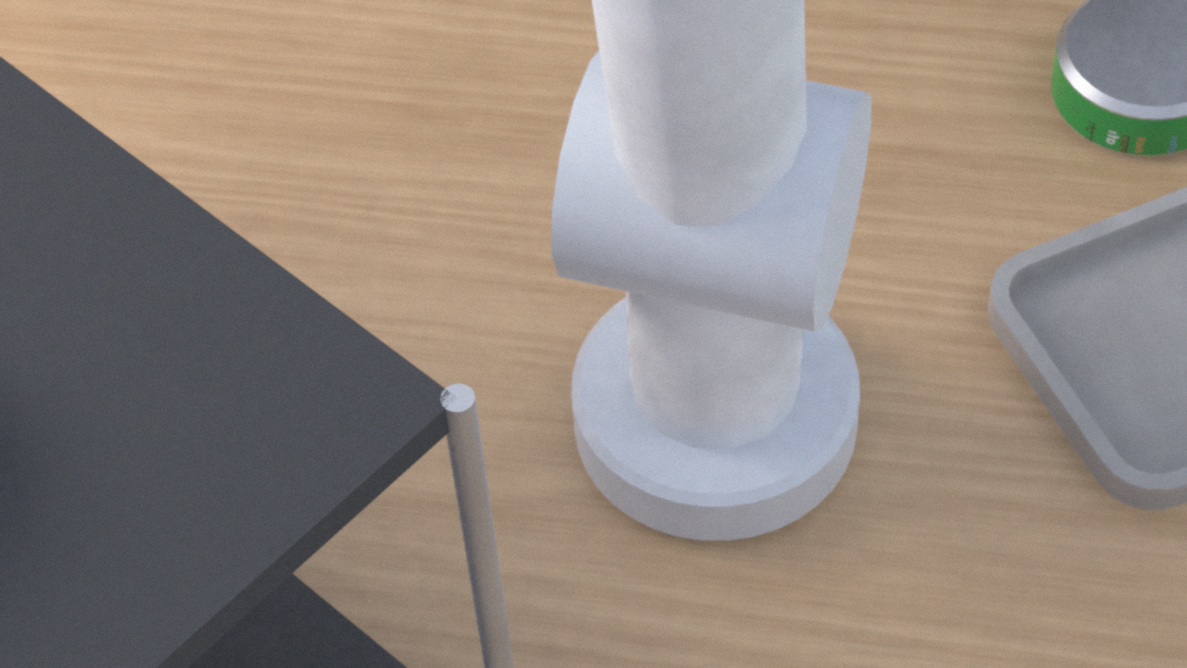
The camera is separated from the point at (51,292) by 0.806 m.
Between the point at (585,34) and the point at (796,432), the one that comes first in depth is the point at (796,432).
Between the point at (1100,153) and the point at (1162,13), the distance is 0.074 m.
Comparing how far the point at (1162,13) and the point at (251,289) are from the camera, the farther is the point at (1162,13).
